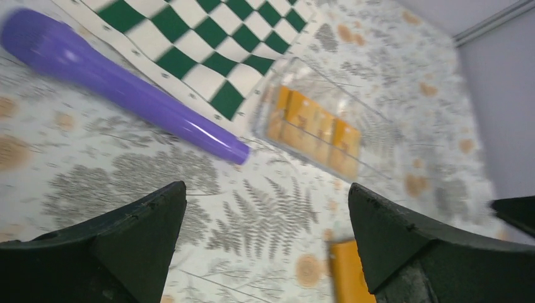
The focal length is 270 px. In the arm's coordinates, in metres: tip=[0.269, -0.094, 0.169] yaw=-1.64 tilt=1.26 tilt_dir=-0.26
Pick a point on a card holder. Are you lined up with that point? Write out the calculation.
Card holder: at (347, 271)
Where the gripper would land if lowered vertically: (187, 215)
Gap right in the image ≈ 0.211 m
Gap up in the image ≈ -0.060 m
Image right, in the arm's axes = (cos(yaw), sin(yaw)) = (cos(-1.64), sin(-1.64)) = (-0.069, -0.998)
Image up, in the arm's axes = (-sin(yaw), cos(yaw)) = (0.998, -0.069)
Move = gap right * image right + gap up * image up = 0.211 * (-0.069, -0.998) + (-0.060) * (0.998, -0.069) = (-0.074, -0.206) m
New position = tip + move = (0.269, -0.094) + (-0.074, -0.206) = (0.195, -0.300) m
Distance to move = sqrt((-0.074)^2 + (-0.206)^2) = 0.219 m
Lined up (within 0.02 m)? 0.219 >= 0.02, so no
